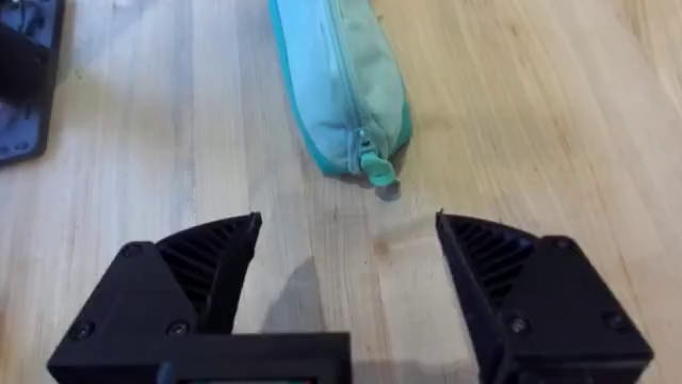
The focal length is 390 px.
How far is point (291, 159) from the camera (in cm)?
31.6
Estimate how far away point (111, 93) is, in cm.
37.5
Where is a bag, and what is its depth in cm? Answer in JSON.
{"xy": [339, 65], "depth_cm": 22.6}
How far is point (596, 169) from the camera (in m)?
0.272
